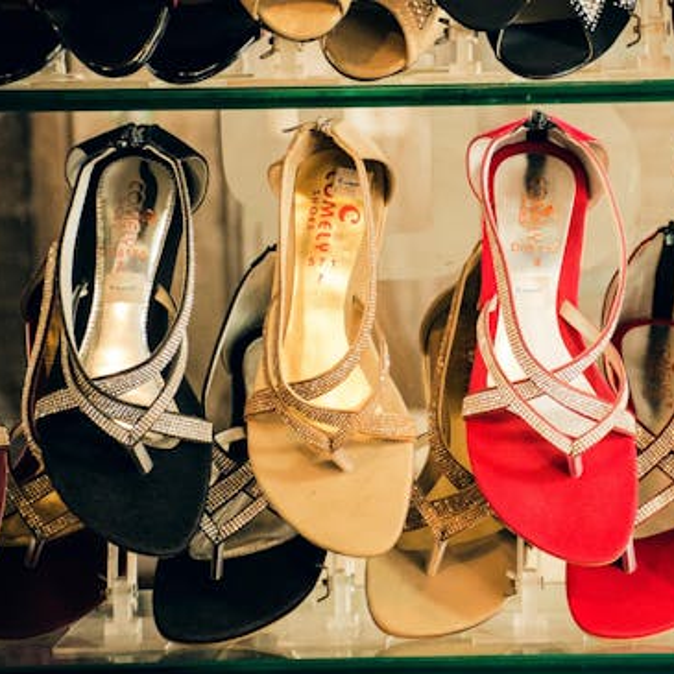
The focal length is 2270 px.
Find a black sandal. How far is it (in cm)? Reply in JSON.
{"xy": [124, 353], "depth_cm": 122.3}
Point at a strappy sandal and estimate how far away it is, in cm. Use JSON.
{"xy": [549, 349], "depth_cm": 123.5}
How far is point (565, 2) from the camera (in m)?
1.19
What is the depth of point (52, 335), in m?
1.19
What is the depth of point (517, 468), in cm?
115.5
